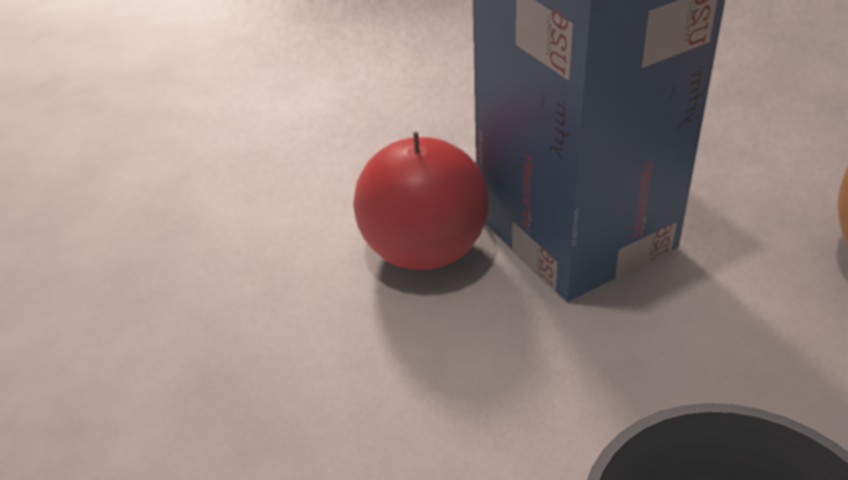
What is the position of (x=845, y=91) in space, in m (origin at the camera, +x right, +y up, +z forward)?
(0.248, 0.087, 0.504)

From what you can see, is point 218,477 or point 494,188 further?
point 494,188

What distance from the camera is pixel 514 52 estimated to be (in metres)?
0.345

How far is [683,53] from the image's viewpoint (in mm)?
331

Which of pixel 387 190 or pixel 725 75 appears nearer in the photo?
pixel 387 190

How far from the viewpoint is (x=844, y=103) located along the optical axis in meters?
0.495

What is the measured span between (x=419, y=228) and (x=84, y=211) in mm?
199

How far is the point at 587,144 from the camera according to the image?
332 millimetres

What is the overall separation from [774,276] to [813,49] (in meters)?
0.221

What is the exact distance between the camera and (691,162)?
1.231 feet

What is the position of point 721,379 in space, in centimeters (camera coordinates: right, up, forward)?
(12.1, -5.7, 34.9)

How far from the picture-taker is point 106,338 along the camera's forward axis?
1.266 ft

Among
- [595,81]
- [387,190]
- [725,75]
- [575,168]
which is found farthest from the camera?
[725,75]

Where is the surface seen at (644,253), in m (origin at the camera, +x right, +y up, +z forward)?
(0.102, -0.006, 0.397)

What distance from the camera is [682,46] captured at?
329mm

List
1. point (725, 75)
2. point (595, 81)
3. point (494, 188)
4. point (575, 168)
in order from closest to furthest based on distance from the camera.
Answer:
1. point (595, 81)
2. point (575, 168)
3. point (494, 188)
4. point (725, 75)

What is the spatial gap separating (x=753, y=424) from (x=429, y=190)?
0.579ft

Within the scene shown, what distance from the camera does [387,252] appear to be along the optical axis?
15.16 inches

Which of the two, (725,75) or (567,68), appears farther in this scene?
(725,75)

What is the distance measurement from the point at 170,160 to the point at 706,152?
300 mm

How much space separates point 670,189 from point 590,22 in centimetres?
11.0

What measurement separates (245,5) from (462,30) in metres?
0.169

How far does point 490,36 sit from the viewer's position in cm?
35.7
